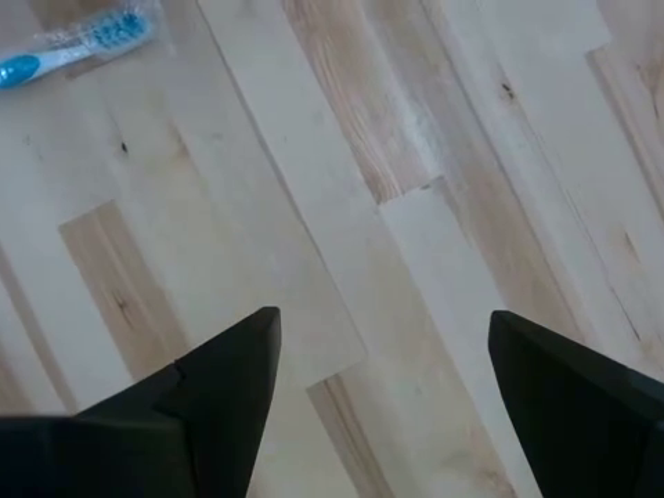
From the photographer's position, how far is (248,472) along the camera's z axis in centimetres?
8.4

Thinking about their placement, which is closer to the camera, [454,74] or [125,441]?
[125,441]

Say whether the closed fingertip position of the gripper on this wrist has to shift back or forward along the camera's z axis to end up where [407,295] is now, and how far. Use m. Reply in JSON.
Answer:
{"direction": "forward", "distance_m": 0.160}

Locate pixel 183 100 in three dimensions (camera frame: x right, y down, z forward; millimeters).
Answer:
(-89, -88, 268)

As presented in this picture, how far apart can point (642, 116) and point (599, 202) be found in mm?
60

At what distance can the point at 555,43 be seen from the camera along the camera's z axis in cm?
26.8

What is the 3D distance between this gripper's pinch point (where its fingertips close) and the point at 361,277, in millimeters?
160

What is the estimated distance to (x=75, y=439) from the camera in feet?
0.125

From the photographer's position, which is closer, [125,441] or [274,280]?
[125,441]

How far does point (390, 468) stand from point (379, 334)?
0.082 m

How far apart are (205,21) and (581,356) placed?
0.896 feet

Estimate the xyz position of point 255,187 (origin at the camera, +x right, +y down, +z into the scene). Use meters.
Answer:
(-0.046, -0.037, 0.268)

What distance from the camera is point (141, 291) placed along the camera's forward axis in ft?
0.880

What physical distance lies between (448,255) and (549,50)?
140mm

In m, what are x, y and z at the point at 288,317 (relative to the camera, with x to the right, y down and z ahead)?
(-0.026, 0.041, 0.268)

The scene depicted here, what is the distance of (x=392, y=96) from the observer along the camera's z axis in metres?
0.268

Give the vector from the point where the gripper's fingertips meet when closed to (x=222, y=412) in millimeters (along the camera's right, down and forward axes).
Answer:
(-31, 6, -38)

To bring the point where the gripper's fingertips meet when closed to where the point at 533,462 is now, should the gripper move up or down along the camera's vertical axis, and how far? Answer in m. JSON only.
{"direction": "down", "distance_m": 0.022}

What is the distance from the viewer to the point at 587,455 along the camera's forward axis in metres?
0.068

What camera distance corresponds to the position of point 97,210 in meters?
0.268

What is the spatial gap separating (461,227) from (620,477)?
0.215 meters

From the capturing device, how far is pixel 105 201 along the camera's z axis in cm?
26.8

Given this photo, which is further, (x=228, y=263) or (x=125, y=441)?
(x=228, y=263)

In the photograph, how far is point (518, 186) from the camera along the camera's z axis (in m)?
0.269

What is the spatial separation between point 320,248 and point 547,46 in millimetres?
185
